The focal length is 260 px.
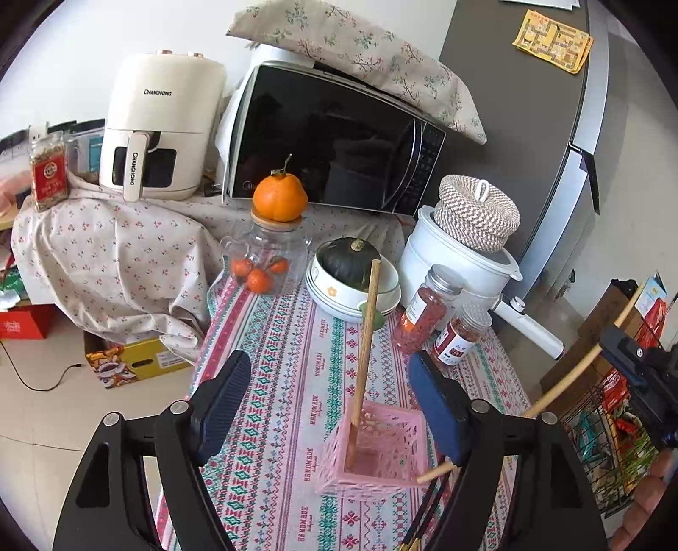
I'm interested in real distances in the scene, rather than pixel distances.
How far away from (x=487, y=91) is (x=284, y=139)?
0.667 meters

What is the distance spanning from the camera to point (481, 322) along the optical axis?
0.343m

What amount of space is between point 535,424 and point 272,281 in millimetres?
424

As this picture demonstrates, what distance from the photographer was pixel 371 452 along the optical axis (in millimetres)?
259

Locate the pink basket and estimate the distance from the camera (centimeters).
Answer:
[373, 454], 25.8 centimeters

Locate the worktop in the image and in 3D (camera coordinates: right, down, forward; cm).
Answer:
(288, 339), at (-6.3, 7.9, 37.5)

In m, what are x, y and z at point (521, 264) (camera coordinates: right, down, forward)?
(0.497, -0.057, 0.547)

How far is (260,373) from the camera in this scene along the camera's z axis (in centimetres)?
31.5

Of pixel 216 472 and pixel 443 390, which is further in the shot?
pixel 216 472

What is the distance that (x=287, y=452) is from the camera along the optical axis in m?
0.241

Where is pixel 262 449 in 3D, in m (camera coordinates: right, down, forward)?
(-0.074, 0.178, 0.235)

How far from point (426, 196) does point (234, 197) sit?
0.499 metres

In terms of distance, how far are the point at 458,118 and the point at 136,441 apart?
2.307ft

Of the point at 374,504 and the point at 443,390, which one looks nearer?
the point at 443,390

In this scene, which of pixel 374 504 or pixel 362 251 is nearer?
pixel 374 504

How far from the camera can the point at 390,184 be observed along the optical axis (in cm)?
56.1

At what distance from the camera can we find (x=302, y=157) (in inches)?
17.23

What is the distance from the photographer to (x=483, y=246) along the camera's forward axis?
377 millimetres

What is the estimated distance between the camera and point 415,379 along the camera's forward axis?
105 millimetres
